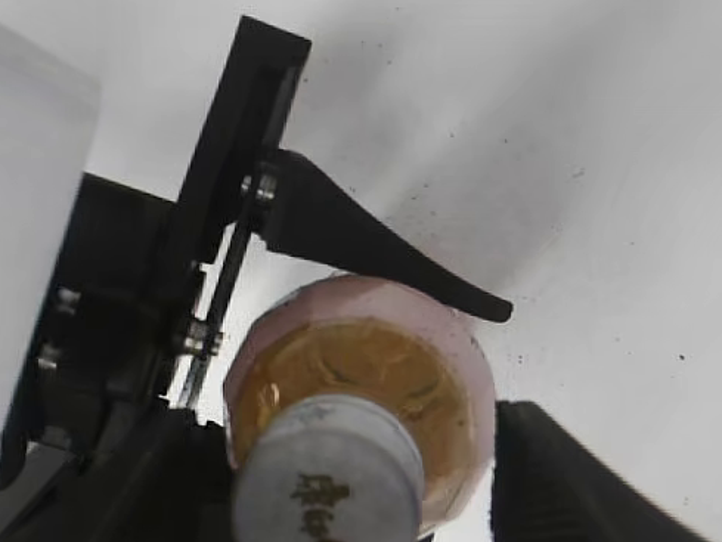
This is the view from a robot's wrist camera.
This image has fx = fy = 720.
[request] Alignment to the cap at [325, 520], two components please: lateral and vertical. A rough figure will do.
[reply] left by 4 millimetres / down by 3 millimetres
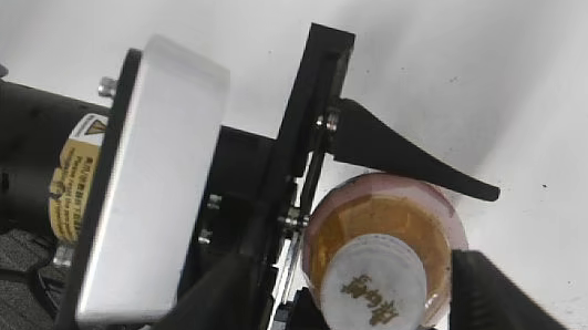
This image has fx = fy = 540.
[request] Alignment to the cap at [377, 294], two components please: lateral and vertical. A rough figure will do.
[reply] right by 7 millimetres / down by 18 millimetres
